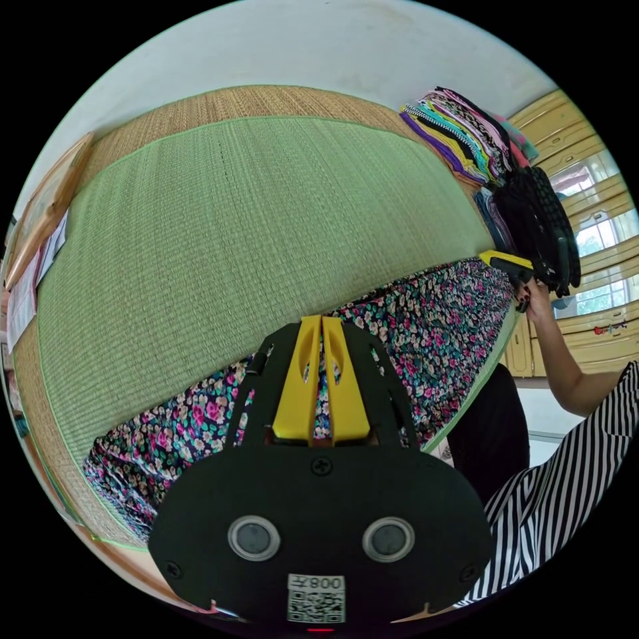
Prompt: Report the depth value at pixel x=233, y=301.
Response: 18.7 cm.

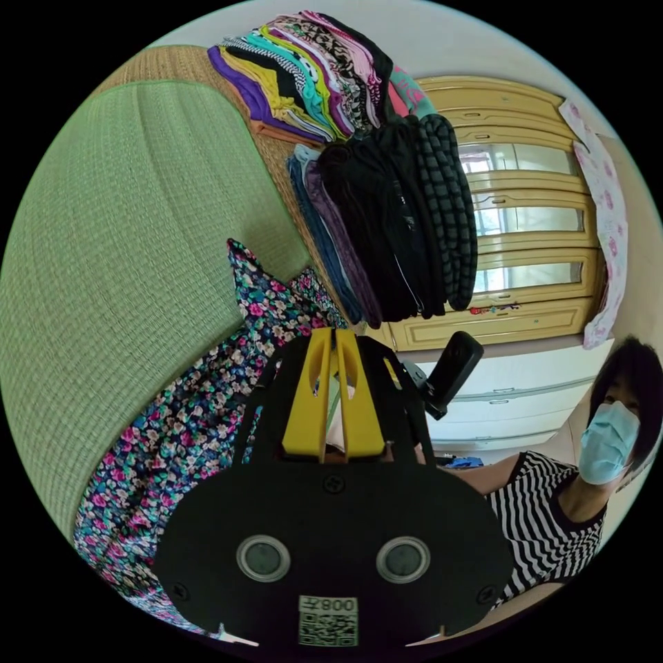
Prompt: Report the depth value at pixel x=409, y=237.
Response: 30.4 cm.

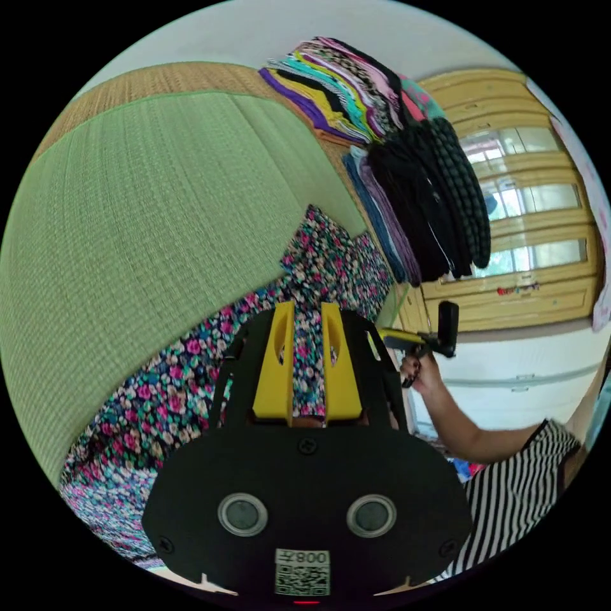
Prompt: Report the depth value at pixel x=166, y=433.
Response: 12.5 cm.

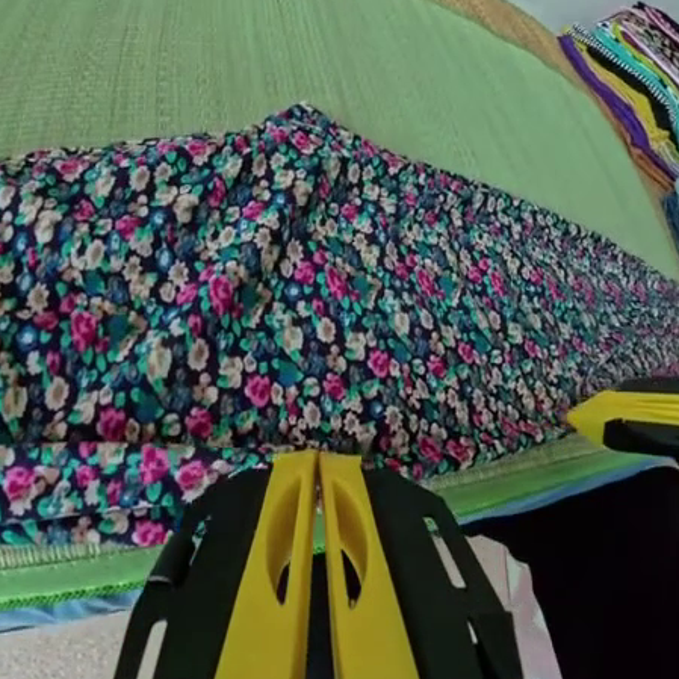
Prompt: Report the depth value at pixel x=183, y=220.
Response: 23.8 cm.

